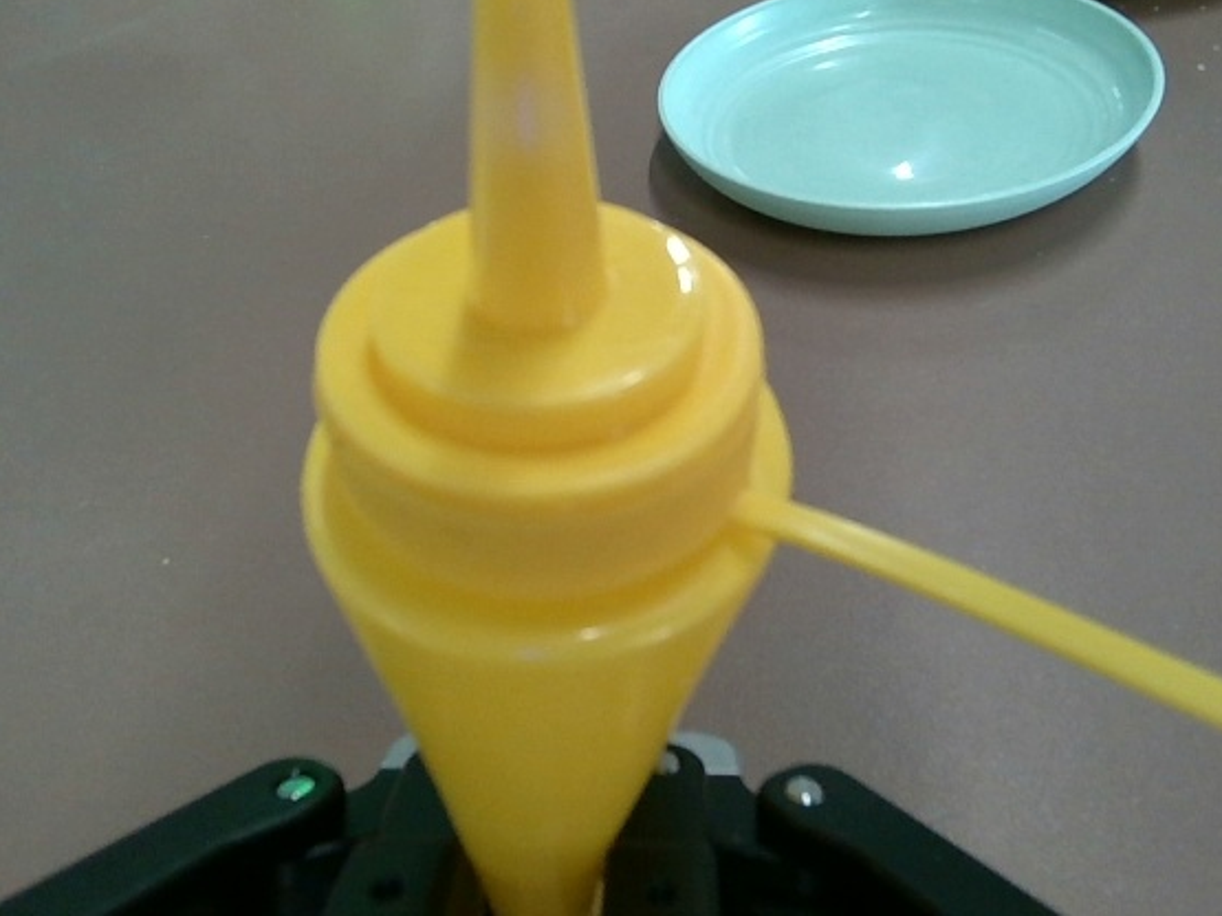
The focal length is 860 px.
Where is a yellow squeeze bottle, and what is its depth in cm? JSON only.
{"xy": [551, 419], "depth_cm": 6.7}
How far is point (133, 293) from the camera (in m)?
0.37
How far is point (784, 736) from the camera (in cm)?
19.9
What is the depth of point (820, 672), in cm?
20.9
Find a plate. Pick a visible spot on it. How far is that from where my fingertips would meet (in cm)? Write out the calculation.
Where the fingertips would meet: pixel (581, 701), depth ≈ 16.4 cm
Plate: pixel (903, 102), depth ≈ 37.1 cm
Forward = object depth - fingertip depth = 37.1 - 16.4 = 20.7 cm
Right of the fingertips ≈ 12.7 cm
Down from the fingertips ≈ -18.6 cm
Distance = √(forward² + right² + down²) = √(20.7² + 12.7² + (-18.6)²) = 30.6 cm
